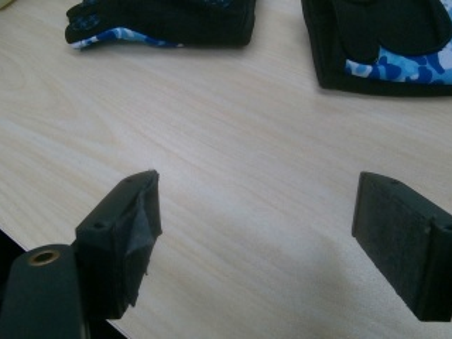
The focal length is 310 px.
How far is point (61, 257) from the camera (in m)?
0.062
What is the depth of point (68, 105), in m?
0.172
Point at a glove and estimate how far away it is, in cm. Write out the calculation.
Pixel: (158, 23)
Endpoints: (69, 24), (253, 24)
Size in the image = 253 - 69 = 184 px
True size: about 11.3 cm
Depth = focal length * true size / size in the image = 310 * 11.3 / 184 = 19.0 cm
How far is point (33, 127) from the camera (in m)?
0.166
